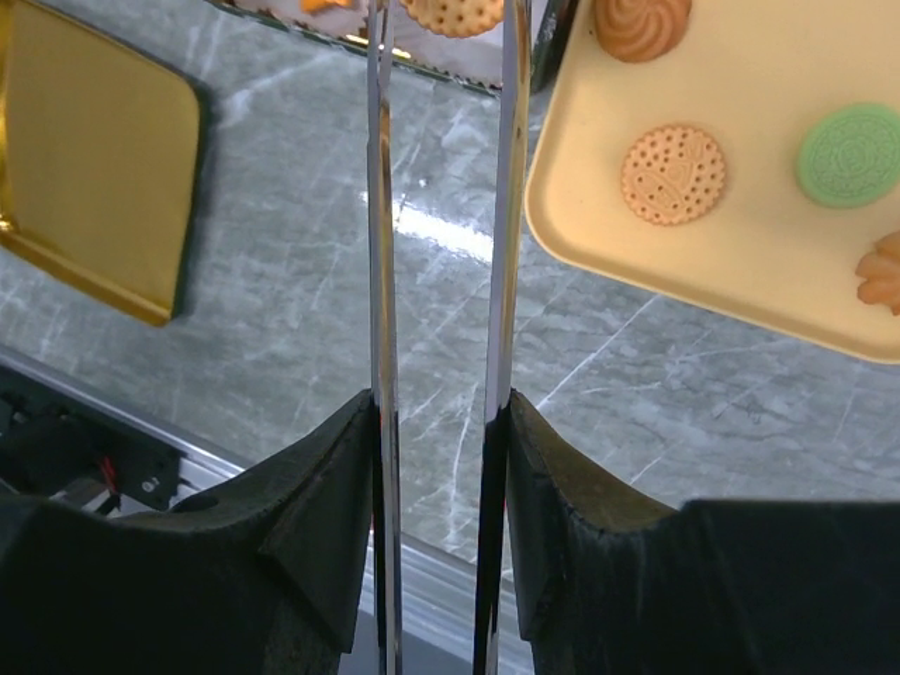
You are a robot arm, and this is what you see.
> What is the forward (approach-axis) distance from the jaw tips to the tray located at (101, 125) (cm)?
25cm
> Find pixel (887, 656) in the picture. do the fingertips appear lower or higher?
Higher
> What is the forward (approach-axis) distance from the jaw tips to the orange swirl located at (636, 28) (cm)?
18cm
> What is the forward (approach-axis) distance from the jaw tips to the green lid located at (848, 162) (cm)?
14cm
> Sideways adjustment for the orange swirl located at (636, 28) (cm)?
Right 8cm
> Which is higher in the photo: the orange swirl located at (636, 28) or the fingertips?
The orange swirl located at (636, 28)
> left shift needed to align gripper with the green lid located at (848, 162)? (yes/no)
No
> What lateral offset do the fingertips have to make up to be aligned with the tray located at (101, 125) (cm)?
Left 23cm
